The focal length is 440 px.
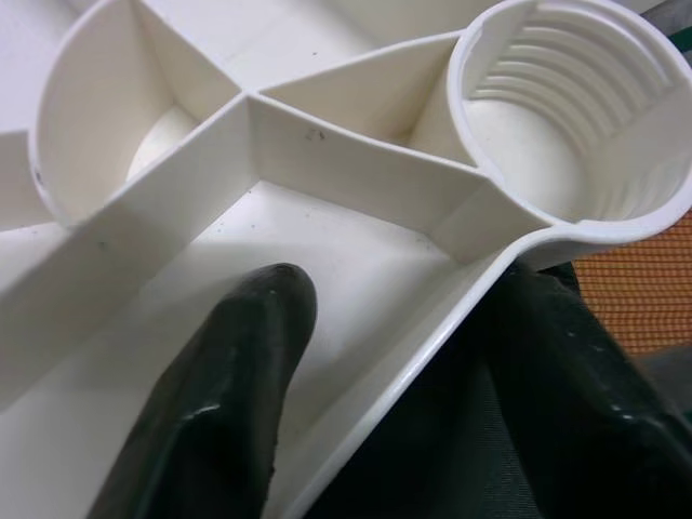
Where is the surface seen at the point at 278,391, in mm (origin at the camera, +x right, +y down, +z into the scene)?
(-11, 20, 66)

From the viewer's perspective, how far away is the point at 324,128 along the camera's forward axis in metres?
0.089

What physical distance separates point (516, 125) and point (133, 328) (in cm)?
11.0

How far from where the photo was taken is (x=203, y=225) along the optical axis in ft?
0.350

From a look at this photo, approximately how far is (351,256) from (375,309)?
16mm

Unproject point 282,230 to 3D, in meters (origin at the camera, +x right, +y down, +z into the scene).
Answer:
(-0.017, -0.007, 0.114)

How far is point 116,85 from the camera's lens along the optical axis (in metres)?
0.097

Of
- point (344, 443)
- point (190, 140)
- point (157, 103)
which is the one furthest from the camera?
point (157, 103)

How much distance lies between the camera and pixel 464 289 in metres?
0.081

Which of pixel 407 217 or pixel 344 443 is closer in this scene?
pixel 344 443

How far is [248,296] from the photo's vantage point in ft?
0.242

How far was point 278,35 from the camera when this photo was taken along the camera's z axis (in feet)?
0.416

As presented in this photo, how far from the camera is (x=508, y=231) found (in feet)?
0.277

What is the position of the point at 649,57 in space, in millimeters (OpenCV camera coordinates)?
(61, -40, 90)

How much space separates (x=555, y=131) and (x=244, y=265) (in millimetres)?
87

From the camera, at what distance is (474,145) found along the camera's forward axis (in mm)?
86

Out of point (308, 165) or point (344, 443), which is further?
point (308, 165)

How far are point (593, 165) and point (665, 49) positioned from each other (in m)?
0.030

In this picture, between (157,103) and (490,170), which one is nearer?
(490,170)

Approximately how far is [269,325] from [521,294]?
0.041m

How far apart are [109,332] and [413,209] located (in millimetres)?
79

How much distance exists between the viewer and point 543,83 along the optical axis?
4.29 inches

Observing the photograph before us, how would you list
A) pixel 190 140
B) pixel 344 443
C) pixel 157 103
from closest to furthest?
pixel 344 443, pixel 190 140, pixel 157 103
